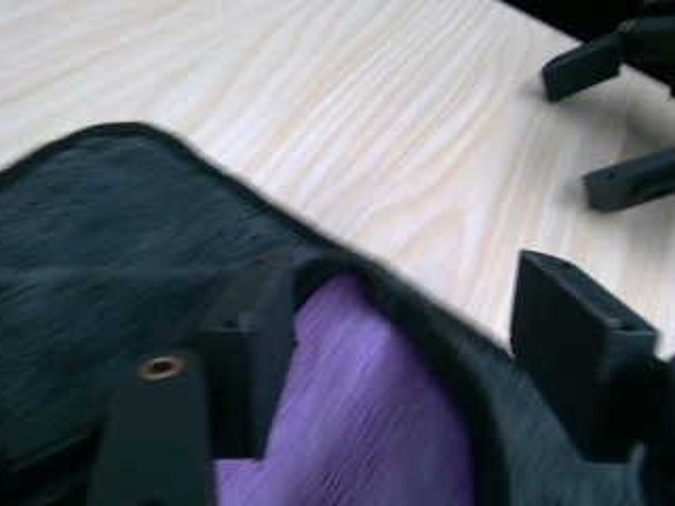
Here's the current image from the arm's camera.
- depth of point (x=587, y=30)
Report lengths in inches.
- Roughly 13.7 in.
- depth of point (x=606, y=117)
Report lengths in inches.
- Roughly 10.5 in.
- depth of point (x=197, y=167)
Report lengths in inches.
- Roughly 6.9 in.
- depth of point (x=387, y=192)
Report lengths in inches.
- Roughly 7.6 in.
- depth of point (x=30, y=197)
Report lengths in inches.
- Roughly 6.1 in.
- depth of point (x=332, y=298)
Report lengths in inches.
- Roughly 5.9 in.
